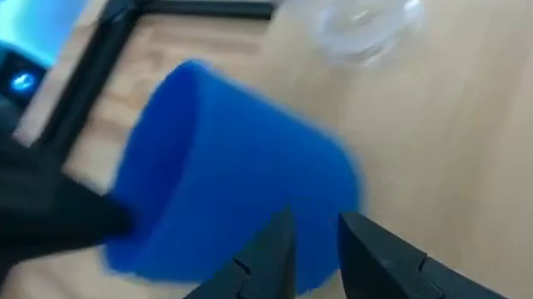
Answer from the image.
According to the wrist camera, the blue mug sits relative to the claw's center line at 0.6cm up.
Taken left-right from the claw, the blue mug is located 3.1cm left.
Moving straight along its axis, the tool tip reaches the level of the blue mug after 3.3cm.
